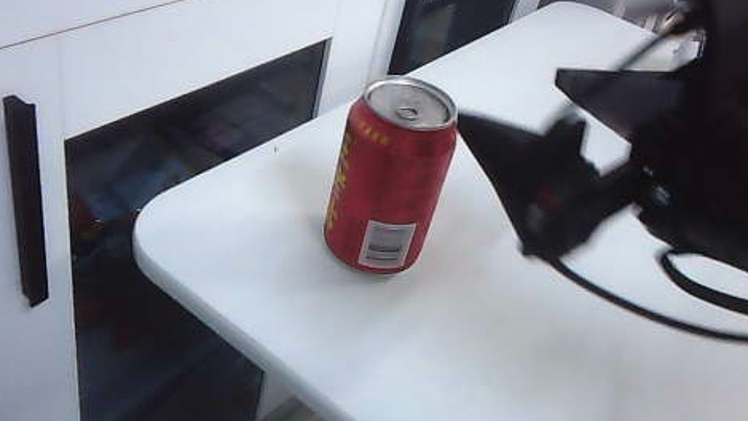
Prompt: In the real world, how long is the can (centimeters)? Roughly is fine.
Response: About 12 cm.

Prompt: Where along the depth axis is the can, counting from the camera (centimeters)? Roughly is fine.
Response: About 40 cm.

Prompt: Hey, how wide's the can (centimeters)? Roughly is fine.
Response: About 6 cm.

